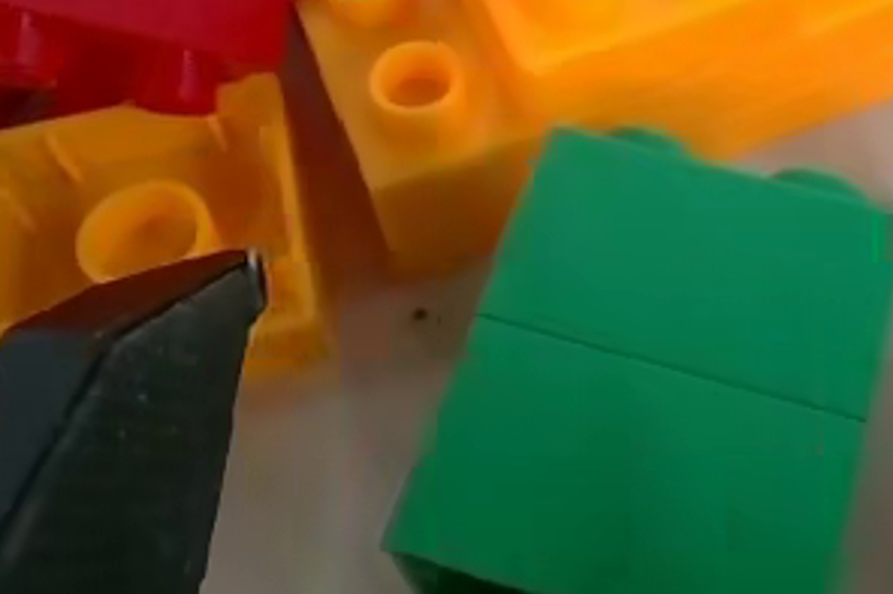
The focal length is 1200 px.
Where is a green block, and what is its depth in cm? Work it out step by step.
Position in the image: (656, 429)
Endpoints: (416, 470), (831, 586)
Apparent span = √((831 - 416)² + (586 - 470)²) = 431 px
True span ≈ 3.4 cm
Distance from the camera = focal length × true span / apparent span = 1200 × 3.4 / 431 = 9.5 cm
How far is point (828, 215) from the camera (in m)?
0.11
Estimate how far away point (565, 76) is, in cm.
12.0
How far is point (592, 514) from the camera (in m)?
0.09
